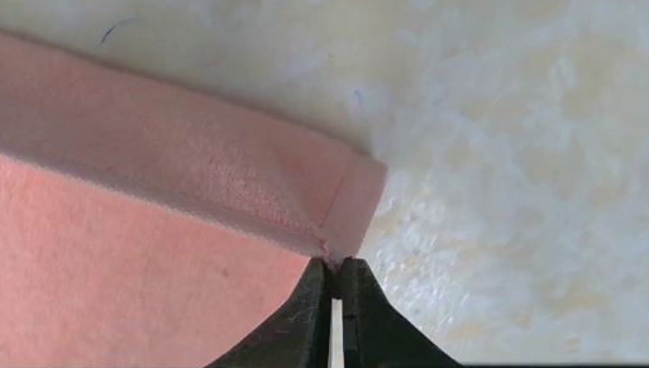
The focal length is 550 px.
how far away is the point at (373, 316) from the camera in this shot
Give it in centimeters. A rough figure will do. 10
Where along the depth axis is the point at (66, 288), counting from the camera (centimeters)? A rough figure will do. 25
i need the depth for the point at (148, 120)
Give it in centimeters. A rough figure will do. 23
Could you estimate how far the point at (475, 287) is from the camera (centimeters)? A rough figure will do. 25
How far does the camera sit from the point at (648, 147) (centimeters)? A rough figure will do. 25
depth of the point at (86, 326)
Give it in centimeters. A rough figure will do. 25
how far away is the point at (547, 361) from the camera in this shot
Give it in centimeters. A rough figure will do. 26
